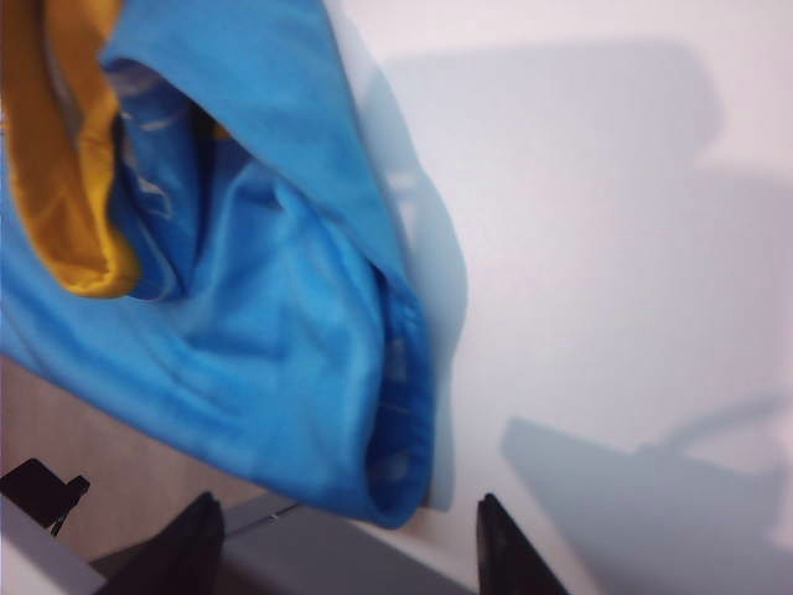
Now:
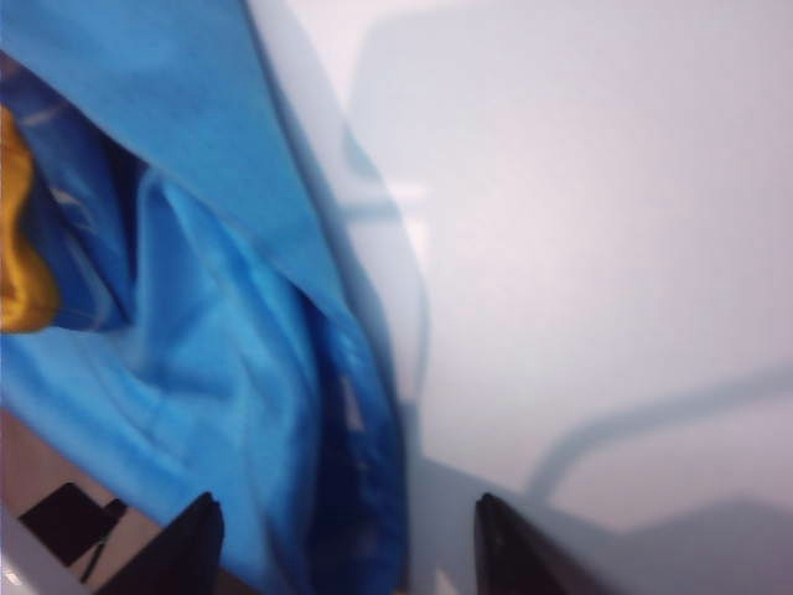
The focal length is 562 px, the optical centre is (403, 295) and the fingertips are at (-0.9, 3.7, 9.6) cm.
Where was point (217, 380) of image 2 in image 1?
[271, 344]
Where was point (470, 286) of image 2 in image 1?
[497, 275]
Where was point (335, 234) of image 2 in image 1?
[399, 228]
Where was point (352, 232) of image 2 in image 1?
[407, 225]
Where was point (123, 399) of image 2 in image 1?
[170, 362]
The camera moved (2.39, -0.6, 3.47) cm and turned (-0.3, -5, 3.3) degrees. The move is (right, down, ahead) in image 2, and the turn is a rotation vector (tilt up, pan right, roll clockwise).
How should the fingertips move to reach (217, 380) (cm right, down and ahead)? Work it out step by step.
In image 1: (271, 344)
Lens distortion: small
Corrected for the turn = (271, 344) rotated by (0.3, 5, -3.3) degrees = (325, 346)
Parallax in x = 325 - 217 = 108 px
Pixels from centre = 325 - 403 = -78 px
Depth = (focal length * move right - pixels from centre * move ahead) / parallax = (562 * 2.39 - (-78) * 3.47) / 108 = (1343.18 - (-270.66)) / 108 = 1613.84 / 108 = 14.9 cm
Right of the camera = (x - centre x) * depth / focal length = (217 - 403) * 14.9 / 562 = -4.9 cm
Down from the camera = (y - centre y) * depth / focal length = (380 - 295) * 14.9 / 562 = 2.3 cm
From the fingertips = (right, down, depth) - fingertips = (-4.9, 2.3, 14.9) - (-0.9, 3.7, 9.6) = (-4.0, -1.4, 5.3) cm
Between the fingers? no
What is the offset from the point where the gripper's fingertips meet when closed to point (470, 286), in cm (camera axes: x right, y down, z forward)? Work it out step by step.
In image 1: (497, 275)
Lens distortion: small
Corrected for the turn = (497, 275) rotated by (0.3, 5, -3.3) degrees = (547, 265)
Parallax in x = 547 - 470 = 77 px
Pixels from centre = 547 - 403 = 144 px
Depth = (focal length * move right - pixels from centre * move ahead) / parallax = (562 * 2.39 - 144 * 3.47) / 77 = (1343.18 - 499.68) / 77 = 843.5 / 77 = 11.0 cm
Right of the camera = (x - centre x) * depth / focal length = (470 - 403) * 11.0 / 562 = 1.3 cm
Down from the camera = (y - centre y) * depth / focal length = (286 - 295) * 11.0 / 562 = -0.2 cm
From the fingertips = (right, down, depth) - fingertips = (1.3, -0.2, 11.0) - (-0.9, 3.7, 9.6) = (2.2, -3.9, 1.4) cm
Between the fingers? no
